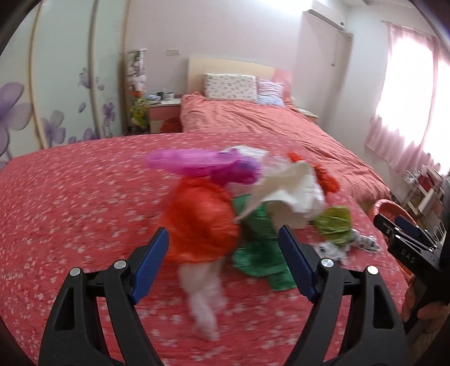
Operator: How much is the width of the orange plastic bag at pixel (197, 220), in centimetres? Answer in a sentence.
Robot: The physical width of the orange plastic bag at pixel (197, 220) comes out to 7.8 centimetres.
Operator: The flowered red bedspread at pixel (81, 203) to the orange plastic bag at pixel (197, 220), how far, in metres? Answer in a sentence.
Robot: The Euclidean distance from the flowered red bedspread at pixel (81, 203) to the orange plastic bag at pixel (197, 220) measures 0.227 metres.
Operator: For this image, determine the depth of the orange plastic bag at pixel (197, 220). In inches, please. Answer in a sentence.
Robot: The estimated depth of the orange plastic bag at pixel (197, 220) from the camera is 6.6 inches.
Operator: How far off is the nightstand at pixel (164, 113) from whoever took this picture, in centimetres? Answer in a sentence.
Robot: The nightstand at pixel (164, 113) lies at roughly 186.4 centimetres from the camera.
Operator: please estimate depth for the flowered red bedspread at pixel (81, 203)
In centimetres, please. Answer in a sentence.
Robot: In this image, the depth of the flowered red bedspread at pixel (81, 203) is roughly 22.3 centimetres.
